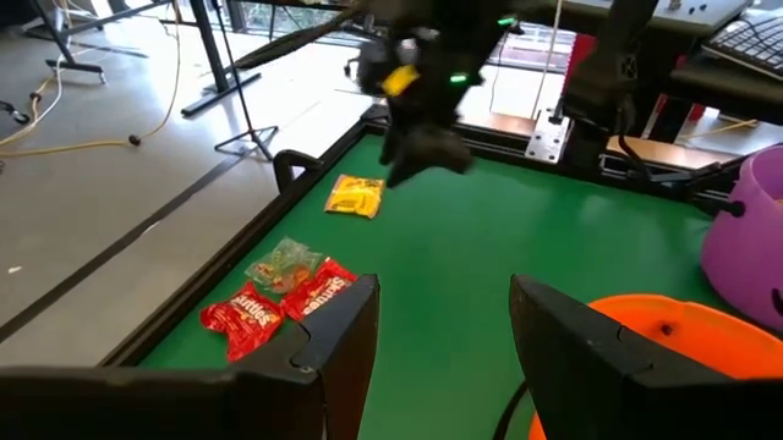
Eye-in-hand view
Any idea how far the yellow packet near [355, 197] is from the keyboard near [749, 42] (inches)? 32.4 inches
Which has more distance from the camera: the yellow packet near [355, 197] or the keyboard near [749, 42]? the keyboard
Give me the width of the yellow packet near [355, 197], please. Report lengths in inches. 2.9 inches
